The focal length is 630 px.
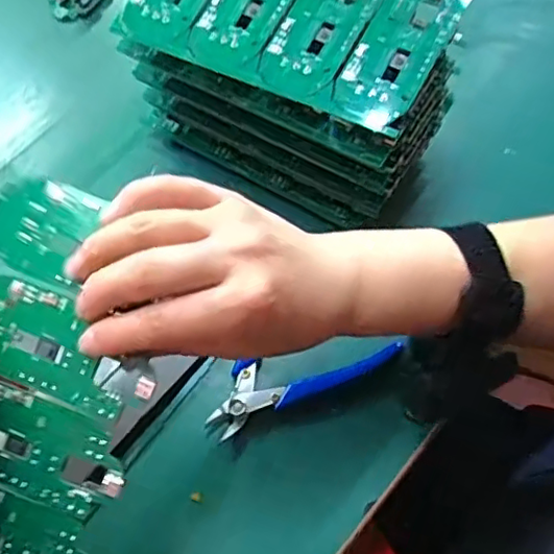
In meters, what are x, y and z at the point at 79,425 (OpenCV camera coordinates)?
(-0.091, 0.068, 0.282)

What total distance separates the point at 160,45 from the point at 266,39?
0.212ft

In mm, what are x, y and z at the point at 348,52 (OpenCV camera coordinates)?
(42, -130, 401)

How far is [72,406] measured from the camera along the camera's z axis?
0.930 feet

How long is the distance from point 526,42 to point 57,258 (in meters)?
0.436

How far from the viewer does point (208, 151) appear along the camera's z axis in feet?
1.599

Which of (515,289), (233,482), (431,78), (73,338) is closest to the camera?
(73,338)

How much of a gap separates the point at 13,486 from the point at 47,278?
0.325ft

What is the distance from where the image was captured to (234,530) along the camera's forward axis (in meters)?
0.363

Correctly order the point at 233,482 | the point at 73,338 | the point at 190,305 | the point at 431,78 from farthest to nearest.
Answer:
1. the point at 431,78
2. the point at 233,482
3. the point at 73,338
4. the point at 190,305

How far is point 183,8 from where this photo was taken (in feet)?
1.385

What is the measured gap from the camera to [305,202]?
46.3cm

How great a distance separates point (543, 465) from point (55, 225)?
1.372 feet

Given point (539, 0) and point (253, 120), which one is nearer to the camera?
point (253, 120)

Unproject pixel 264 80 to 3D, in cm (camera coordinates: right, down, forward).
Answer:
(-0.8, -11.2, 39.4)

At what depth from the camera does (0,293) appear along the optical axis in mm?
297

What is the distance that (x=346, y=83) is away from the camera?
0.390 metres

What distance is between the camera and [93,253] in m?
0.278

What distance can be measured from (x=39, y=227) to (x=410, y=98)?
8.64 inches

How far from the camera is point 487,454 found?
510 millimetres

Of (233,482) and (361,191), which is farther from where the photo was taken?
(361,191)

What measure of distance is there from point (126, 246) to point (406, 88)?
0.663ft

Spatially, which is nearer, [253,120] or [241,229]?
[241,229]
